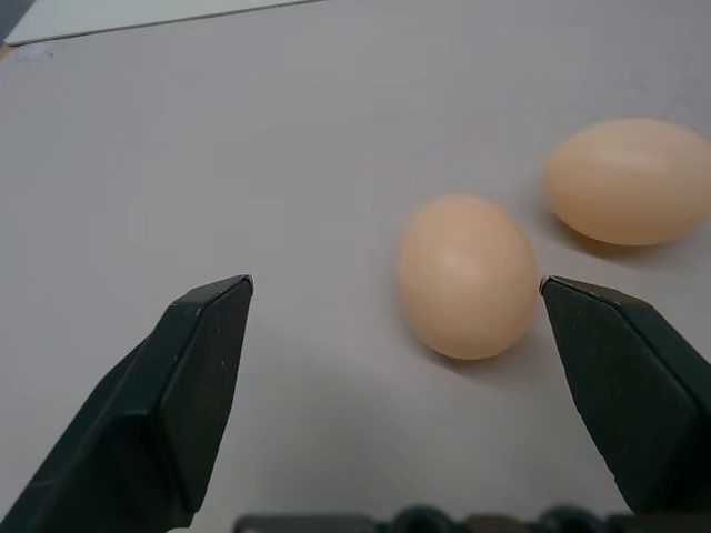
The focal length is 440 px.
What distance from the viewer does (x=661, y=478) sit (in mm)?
64

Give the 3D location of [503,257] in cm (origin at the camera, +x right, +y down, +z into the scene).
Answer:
(3.8, -0.3, 11.2)

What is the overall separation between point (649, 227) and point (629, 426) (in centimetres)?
7.9

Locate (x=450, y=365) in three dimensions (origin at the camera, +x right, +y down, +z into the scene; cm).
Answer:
(2.7, 2.8, 12.6)

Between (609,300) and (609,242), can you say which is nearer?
(609,300)

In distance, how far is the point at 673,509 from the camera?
62 millimetres

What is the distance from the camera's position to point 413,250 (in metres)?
0.122

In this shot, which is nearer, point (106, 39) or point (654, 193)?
point (654, 193)

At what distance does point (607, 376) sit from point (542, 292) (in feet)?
0.108

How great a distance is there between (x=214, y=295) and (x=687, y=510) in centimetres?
8.0

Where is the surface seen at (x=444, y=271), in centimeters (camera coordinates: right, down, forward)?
(2.3, 0.1, 11.4)

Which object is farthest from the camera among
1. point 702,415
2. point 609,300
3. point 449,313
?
point 449,313

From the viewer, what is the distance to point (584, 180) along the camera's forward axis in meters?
0.130

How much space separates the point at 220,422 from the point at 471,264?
69 mm

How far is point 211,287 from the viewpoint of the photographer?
0.290 feet

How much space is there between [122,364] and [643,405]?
7.9cm

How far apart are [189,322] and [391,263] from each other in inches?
3.37

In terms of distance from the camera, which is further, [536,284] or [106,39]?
[106,39]

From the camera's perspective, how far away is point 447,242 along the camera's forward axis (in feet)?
0.383

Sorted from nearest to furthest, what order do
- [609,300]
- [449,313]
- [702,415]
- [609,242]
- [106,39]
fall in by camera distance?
1. [702,415]
2. [609,300]
3. [449,313]
4. [609,242]
5. [106,39]

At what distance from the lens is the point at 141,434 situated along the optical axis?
0.059m

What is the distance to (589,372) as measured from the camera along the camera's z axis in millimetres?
82

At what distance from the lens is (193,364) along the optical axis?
0.067 m
